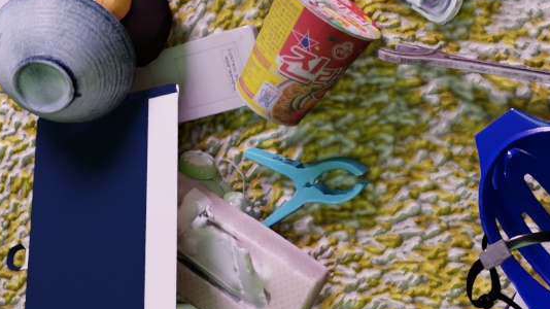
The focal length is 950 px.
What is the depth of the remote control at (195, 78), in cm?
91.6
